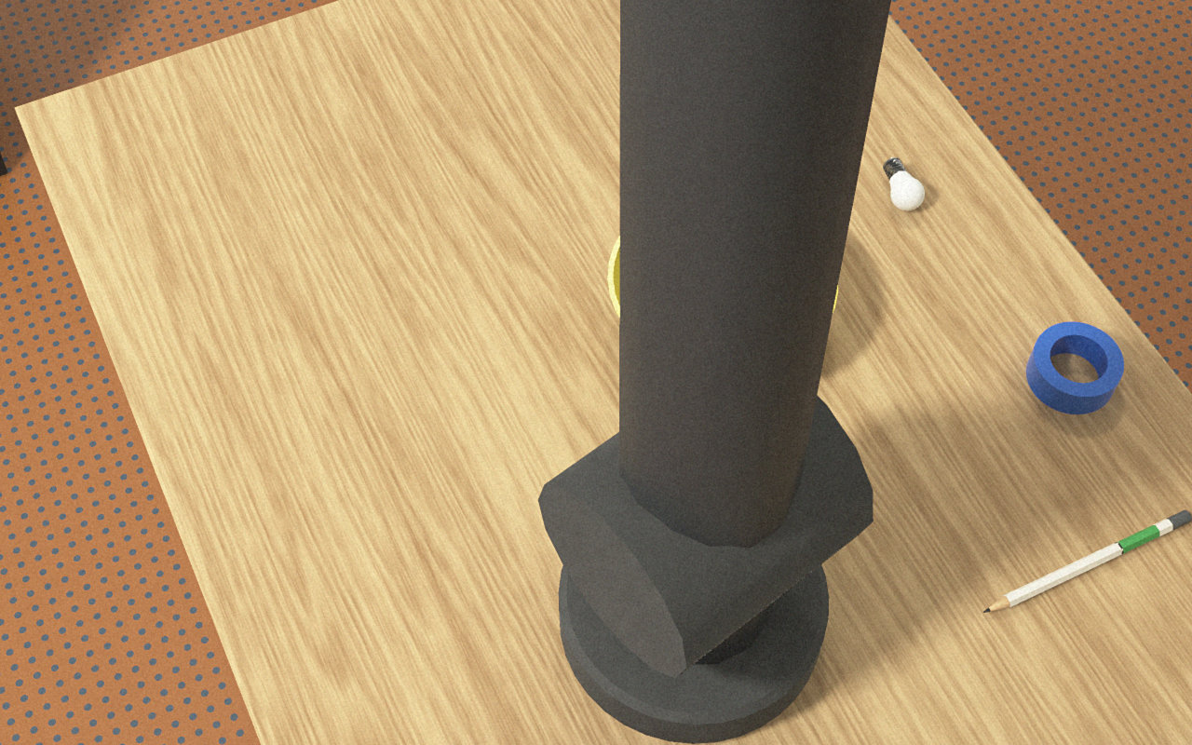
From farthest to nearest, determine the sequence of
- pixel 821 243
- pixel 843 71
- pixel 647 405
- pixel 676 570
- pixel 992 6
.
pixel 992 6
pixel 676 570
pixel 647 405
pixel 821 243
pixel 843 71

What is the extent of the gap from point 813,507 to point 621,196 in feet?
0.718

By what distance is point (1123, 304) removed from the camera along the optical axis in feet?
5.924

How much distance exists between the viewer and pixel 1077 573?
85.1 cm

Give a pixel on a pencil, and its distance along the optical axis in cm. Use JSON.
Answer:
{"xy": [1091, 561], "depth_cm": 85.3}

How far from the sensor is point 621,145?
1.703ft

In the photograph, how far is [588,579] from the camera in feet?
2.446

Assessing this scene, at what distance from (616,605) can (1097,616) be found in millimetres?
275

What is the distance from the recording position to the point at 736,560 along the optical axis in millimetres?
688

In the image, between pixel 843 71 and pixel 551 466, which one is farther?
pixel 551 466

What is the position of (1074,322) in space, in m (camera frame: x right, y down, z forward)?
(0.270, -0.028, 0.919)

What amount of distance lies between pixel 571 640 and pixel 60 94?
505 mm

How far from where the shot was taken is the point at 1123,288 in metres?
1.818

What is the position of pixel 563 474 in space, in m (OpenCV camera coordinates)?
(-0.014, 0.045, 0.717)

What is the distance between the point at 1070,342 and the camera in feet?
3.022

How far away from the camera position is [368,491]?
0.880 meters

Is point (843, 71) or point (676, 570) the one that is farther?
point (676, 570)

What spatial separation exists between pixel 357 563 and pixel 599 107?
34.3 cm
